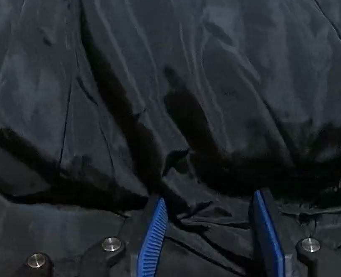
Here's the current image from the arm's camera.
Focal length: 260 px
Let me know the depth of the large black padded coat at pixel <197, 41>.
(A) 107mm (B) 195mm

A

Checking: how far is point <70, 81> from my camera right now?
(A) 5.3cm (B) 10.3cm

B

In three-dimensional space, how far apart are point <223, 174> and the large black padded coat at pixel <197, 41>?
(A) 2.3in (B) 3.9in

A

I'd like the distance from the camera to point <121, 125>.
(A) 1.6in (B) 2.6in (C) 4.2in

C

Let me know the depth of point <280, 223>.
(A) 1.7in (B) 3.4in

B

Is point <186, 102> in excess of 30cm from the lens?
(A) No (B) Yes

A

